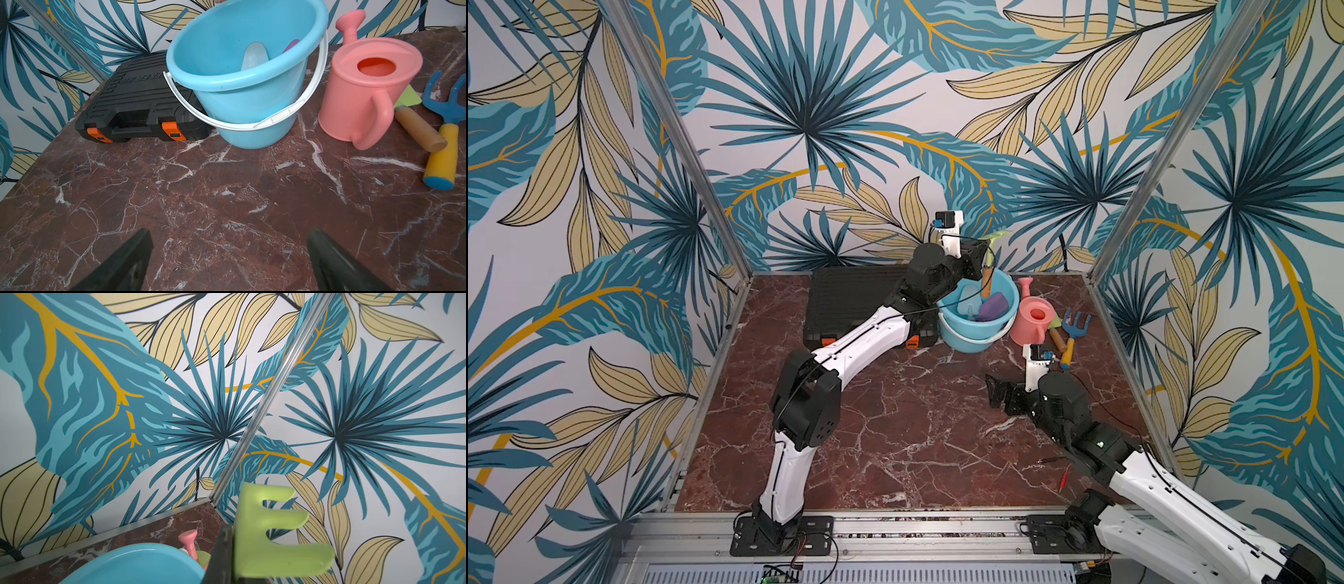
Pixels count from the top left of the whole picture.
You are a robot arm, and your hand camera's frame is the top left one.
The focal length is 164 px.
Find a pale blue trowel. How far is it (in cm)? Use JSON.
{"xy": [255, 57], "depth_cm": 32.4}
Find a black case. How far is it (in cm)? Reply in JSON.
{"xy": [136, 101], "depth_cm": 39.8}
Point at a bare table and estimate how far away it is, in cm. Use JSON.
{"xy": [226, 189], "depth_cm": 30.3}
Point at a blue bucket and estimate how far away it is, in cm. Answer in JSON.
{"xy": [252, 121], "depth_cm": 23.8}
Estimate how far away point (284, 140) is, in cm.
32.4
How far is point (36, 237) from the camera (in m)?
0.356
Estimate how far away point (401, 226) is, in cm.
21.2
